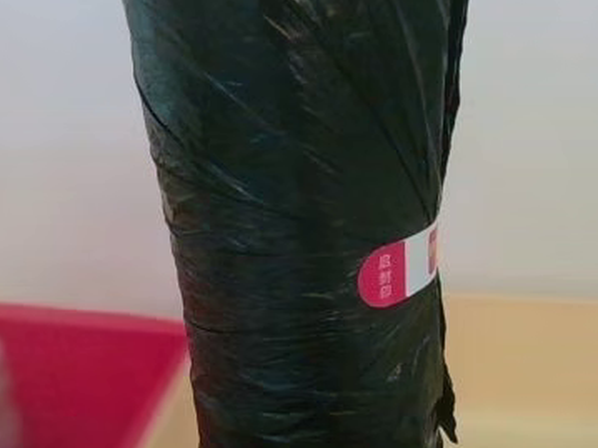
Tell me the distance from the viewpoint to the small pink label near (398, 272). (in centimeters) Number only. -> 10.6
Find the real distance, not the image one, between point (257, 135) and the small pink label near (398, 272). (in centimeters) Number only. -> 3.3
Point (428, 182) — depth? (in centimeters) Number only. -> 10.5
